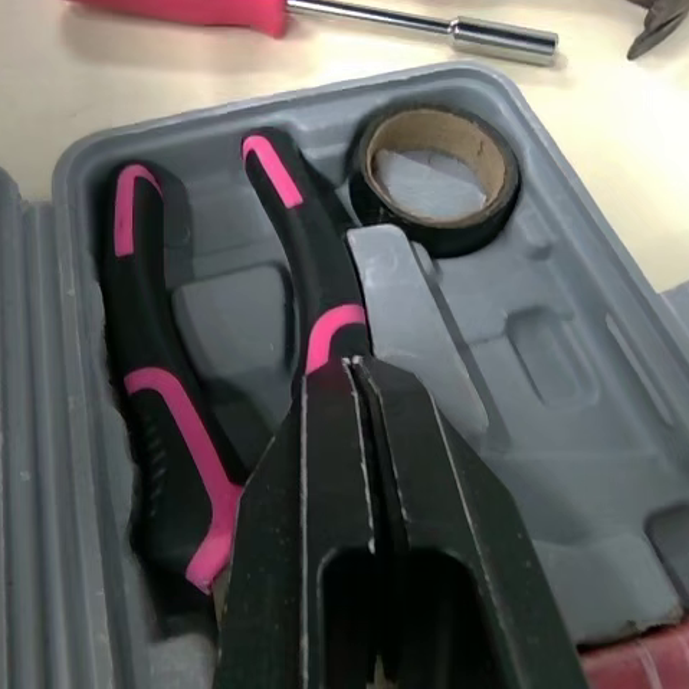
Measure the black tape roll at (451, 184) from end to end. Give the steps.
Actual size ≈ 4.0 cm
Endpoints: (360, 143), (510, 211)
Apparent size = sqrt((510 - 360)^2 + (211 - 143)^2) = 165 px
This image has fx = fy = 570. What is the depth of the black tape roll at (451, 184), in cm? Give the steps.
Distance from the camera = focal length * actual size / apparent size = 570 * 4.0 / 165 = 13.8 cm
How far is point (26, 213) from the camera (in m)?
0.127
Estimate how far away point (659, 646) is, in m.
0.088
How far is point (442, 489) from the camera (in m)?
0.062
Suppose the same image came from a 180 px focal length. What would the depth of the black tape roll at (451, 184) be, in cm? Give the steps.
Distance from the camera = focal length * actual size / apparent size = 180 * 4.0 / 165 = 4.4 cm
